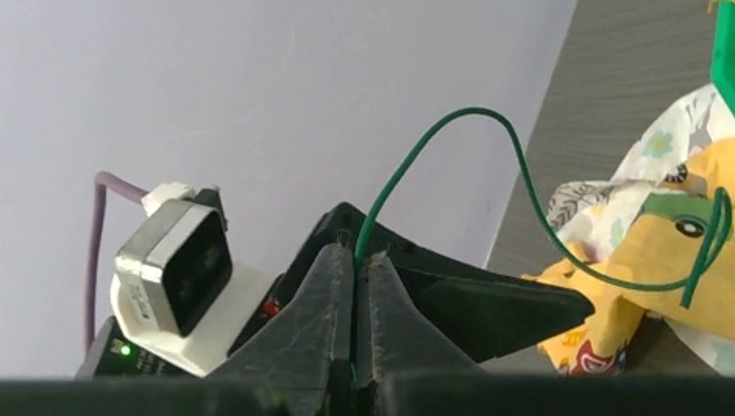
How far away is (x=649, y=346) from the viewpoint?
0.519 meters

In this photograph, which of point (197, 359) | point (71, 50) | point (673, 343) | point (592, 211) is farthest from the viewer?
point (71, 50)

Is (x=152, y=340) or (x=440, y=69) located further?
(x=440, y=69)

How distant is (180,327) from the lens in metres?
0.265

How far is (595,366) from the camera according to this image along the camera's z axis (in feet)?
1.596

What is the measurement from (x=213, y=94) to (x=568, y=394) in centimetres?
78.1

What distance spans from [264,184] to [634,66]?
0.429m

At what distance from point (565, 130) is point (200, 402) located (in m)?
0.745

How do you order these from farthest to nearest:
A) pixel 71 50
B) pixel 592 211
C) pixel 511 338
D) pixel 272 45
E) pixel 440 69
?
pixel 440 69 → pixel 272 45 → pixel 71 50 → pixel 592 211 → pixel 511 338

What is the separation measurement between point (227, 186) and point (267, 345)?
719mm

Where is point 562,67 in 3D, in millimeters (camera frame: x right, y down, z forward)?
(229, -165, 786)

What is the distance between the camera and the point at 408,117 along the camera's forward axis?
2.777 ft

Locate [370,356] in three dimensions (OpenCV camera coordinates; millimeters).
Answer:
(0, 19, 89)

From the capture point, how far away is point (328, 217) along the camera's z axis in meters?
0.314

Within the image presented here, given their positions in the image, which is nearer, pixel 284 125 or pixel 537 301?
pixel 537 301

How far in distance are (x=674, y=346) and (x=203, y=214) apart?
1.258 ft

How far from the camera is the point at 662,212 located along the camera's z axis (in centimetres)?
44.7

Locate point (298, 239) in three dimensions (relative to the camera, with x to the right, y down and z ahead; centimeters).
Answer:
(-8.3, 3.7, 82.5)

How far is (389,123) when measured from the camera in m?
0.840

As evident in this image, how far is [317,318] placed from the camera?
0.103m

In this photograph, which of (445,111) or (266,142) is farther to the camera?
(445,111)

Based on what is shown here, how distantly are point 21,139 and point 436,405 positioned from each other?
79.7 centimetres

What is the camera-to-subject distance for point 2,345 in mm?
750
